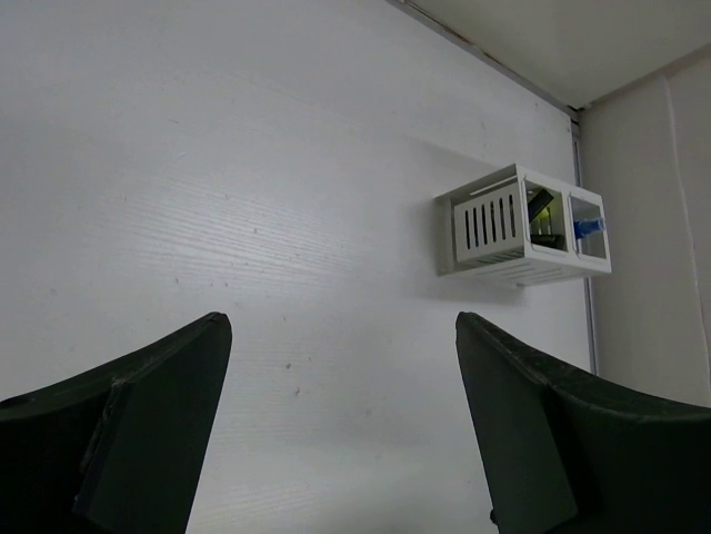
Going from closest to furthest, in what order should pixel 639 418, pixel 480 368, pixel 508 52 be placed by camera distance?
1. pixel 639 418
2. pixel 480 368
3. pixel 508 52

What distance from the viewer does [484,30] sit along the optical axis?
26.86 inches

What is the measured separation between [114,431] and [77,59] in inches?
15.66

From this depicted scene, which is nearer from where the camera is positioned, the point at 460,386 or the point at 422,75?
the point at 460,386

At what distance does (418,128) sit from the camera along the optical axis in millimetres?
585

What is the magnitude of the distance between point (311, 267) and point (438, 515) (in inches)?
12.75

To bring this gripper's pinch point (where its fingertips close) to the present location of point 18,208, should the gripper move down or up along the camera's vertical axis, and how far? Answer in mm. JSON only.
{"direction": "up", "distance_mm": 65}

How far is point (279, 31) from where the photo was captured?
482 mm

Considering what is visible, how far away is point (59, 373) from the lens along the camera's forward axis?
32.0 centimetres

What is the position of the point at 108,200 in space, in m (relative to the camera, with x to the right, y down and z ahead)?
(-0.207, -0.060, 0.356)

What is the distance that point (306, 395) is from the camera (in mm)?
431

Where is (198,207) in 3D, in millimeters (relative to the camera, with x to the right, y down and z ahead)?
(-147, -60, 399)

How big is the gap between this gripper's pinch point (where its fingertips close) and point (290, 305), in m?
0.294

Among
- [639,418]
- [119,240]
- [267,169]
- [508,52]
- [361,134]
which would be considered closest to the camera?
[639,418]

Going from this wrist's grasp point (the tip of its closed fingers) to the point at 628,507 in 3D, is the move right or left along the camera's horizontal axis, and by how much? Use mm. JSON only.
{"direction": "right", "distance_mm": 43}

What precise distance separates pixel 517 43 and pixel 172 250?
25.45 inches

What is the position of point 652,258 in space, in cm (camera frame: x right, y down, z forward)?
(51.0, -2.6, 74.7)

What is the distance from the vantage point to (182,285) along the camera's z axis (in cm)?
38.0

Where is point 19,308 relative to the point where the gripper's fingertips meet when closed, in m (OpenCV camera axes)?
(-0.241, 0.009, 0.163)

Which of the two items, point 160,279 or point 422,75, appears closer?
point 160,279

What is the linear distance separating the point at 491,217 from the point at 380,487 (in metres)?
0.328

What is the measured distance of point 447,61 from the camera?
0.644 metres

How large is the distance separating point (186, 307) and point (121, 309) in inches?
1.99

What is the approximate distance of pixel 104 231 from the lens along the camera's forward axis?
0.352 metres

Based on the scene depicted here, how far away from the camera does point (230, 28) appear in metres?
0.447

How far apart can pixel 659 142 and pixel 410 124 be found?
50.3 centimetres

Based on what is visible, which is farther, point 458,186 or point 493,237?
point 458,186
